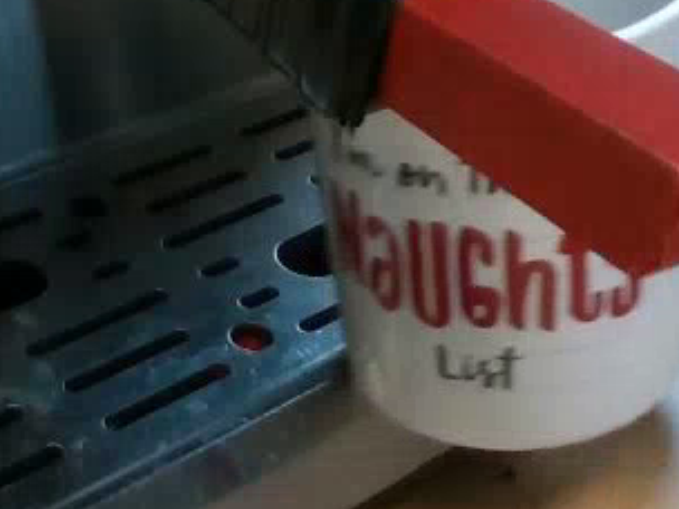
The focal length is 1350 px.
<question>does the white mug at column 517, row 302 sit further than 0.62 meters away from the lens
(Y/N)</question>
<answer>N</answer>
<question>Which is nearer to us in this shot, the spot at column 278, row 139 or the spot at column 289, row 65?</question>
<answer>spot at column 289, row 65</answer>
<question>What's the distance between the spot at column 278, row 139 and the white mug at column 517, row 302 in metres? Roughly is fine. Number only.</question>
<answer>0.15</answer>
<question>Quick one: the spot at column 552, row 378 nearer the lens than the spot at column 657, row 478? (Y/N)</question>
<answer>Y</answer>
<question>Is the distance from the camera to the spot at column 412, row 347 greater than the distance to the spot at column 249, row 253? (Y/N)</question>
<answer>N</answer>
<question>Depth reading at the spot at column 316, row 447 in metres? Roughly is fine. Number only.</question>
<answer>0.32</answer>
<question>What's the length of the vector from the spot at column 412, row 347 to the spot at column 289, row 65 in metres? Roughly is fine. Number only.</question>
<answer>0.12</answer>
